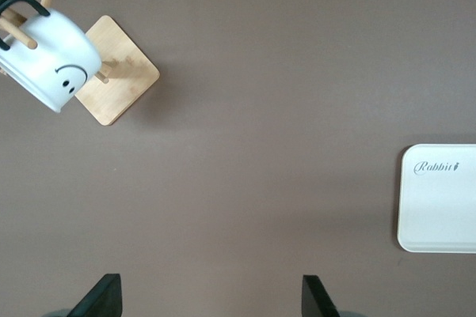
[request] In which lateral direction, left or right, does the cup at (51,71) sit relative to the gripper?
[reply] Left
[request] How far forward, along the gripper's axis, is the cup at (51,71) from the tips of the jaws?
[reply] Around 193 mm
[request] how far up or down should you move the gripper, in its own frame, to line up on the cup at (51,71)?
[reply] Up: 163 mm
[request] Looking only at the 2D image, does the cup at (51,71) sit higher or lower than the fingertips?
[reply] Higher
